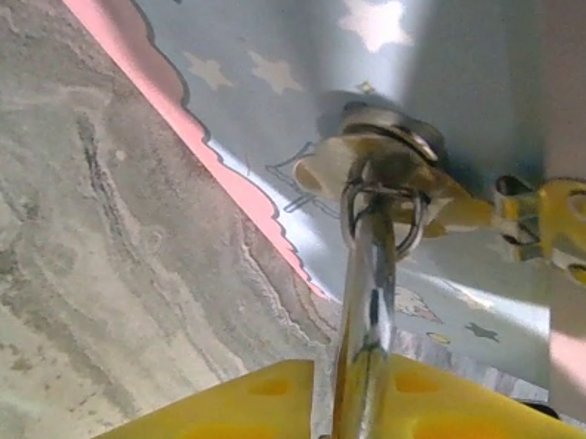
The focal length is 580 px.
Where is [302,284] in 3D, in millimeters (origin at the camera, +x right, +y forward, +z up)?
(2, 142, -15)

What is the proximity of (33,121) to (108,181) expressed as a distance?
15mm

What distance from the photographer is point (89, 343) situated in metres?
0.094

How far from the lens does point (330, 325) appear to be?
161 millimetres

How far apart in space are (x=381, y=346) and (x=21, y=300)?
4.9 cm

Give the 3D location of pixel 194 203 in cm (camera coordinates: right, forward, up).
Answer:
(-1.7, 10.3, 0.3)

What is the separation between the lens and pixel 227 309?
0.120 meters

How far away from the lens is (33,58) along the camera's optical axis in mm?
72

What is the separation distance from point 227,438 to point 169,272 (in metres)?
0.037

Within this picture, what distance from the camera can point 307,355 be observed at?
155mm

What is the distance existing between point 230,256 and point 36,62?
0.055 m

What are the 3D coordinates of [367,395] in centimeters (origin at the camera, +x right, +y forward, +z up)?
(0.9, 6.8, -2.0)

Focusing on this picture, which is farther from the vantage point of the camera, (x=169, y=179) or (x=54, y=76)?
(x=169, y=179)

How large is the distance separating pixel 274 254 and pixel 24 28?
7.2cm

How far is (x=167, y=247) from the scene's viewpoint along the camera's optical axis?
0.332 ft

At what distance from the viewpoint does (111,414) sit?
0.103 m

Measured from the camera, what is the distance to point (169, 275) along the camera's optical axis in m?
0.104

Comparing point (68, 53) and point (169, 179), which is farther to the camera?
point (169, 179)

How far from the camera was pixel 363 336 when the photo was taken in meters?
0.068

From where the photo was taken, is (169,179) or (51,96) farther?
(169,179)
